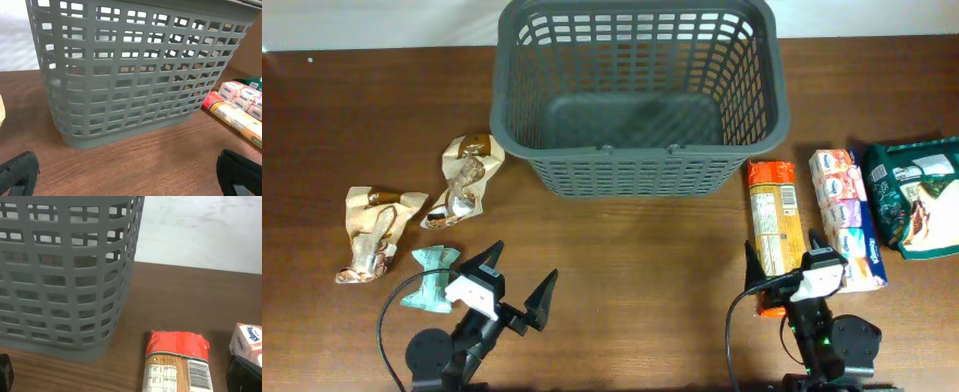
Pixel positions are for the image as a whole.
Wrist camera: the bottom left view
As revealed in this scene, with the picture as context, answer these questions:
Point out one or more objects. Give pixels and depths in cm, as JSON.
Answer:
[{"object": "orange-red packet", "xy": [179, 367], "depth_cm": 27.9}]

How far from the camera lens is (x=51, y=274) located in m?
0.219

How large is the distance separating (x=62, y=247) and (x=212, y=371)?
0.264 meters

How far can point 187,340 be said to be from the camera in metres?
0.317

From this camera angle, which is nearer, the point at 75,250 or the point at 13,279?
the point at 75,250

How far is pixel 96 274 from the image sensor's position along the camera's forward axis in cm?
22.4

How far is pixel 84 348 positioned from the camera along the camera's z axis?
31.5 cm

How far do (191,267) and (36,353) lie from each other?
46.0cm

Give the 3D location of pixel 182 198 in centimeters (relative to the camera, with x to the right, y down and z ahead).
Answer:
(12.6, -23.3, 52.9)

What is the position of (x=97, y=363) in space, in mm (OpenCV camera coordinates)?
(-49, 100, 314)

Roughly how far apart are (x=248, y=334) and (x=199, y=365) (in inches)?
3.22

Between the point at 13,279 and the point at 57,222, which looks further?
the point at 13,279

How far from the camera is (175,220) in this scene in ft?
1.833

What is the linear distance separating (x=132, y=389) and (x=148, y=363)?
0.126ft

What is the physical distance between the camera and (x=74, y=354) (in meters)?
0.321

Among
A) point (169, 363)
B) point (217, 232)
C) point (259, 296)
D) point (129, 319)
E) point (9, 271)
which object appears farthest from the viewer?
point (217, 232)

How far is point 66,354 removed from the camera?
0.321m

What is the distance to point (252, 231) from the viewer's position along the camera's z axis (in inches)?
21.65
